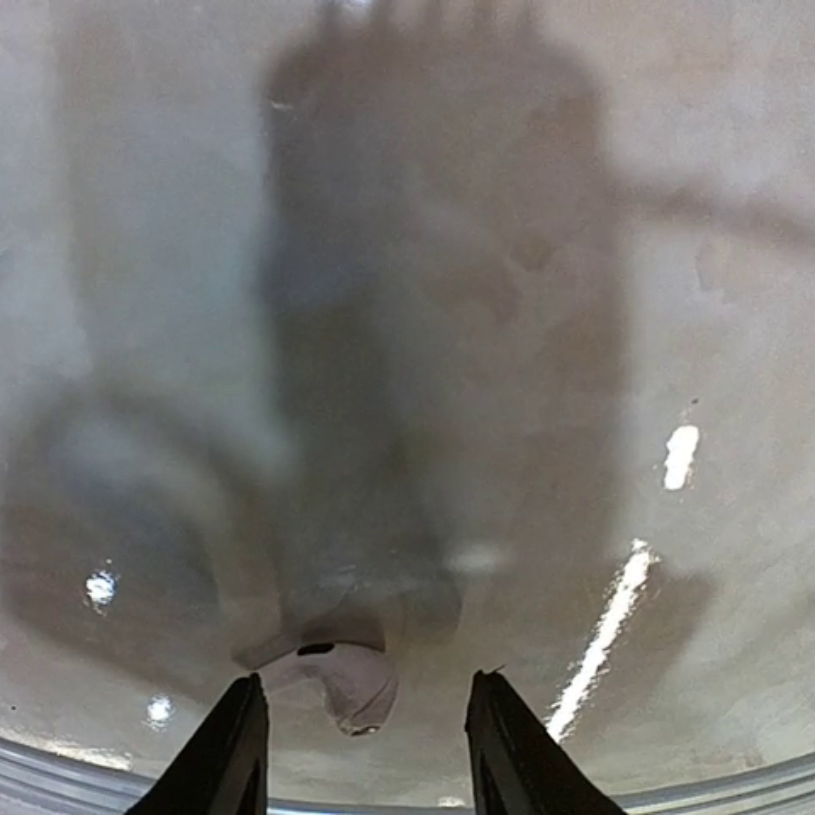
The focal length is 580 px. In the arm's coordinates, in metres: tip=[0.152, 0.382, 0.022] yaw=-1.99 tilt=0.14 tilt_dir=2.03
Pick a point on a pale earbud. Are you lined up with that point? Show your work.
Pale earbud: pixel (338, 680)
Where the gripper would land: (367, 703)
Gap right in the picture ~ -0.005 m
Gap up in the picture ~ 0.002 m
Picture right, in the arm's axes = (cos(yaw), sin(yaw)) = (cos(-1.99), sin(-1.99)) = (-0.407, -0.913)
Picture up, in the arm's axes = (-sin(yaw), cos(yaw)) = (0.913, -0.407)
Move = gap right * picture right + gap up * picture up = -0.005 * (-0.407, -0.913) + 0.002 * (0.913, -0.407) = (0.004, 0.004) m
New position = tip + move = (0.152, 0.382) + (0.004, 0.004) = (0.156, 0.386) m
Distance to move = sqrt(0.004**2 + 0.004**2) = 0.006 m
Lined up (within 0.02 m)? 0.006 < 0.02, so yes
